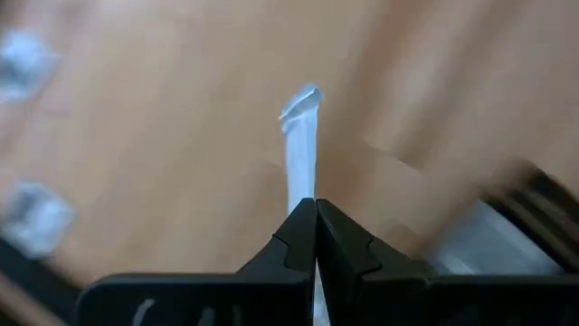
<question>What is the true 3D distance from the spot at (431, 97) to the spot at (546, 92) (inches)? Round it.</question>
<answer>3 in</answer>
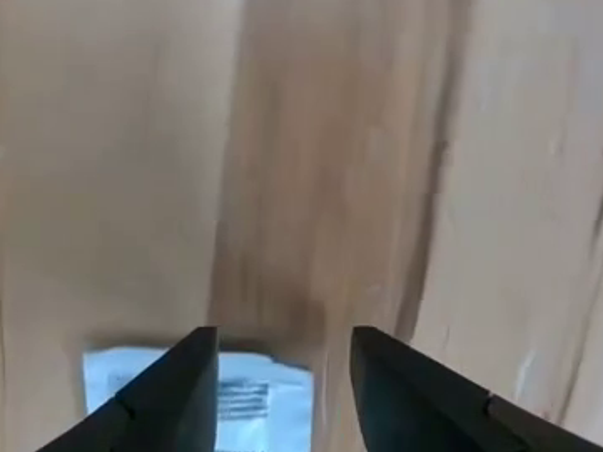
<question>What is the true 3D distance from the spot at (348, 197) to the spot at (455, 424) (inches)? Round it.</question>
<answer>2 in</answer>
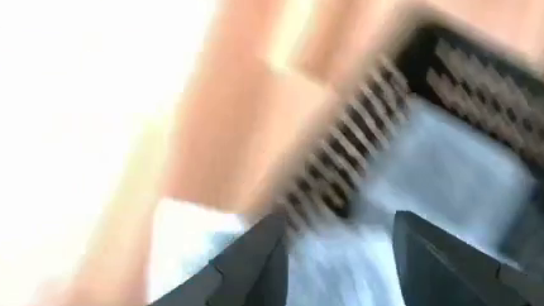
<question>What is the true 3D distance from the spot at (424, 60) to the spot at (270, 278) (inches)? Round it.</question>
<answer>5 in</answer>
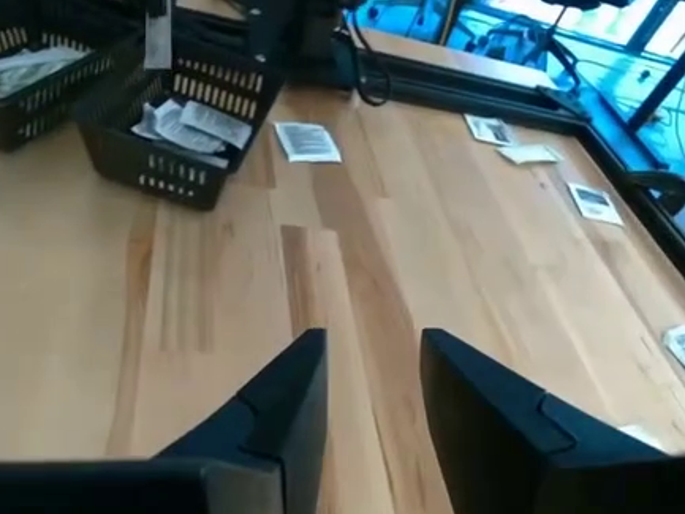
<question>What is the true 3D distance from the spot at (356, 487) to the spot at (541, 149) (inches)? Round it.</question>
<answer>19 in</answer>
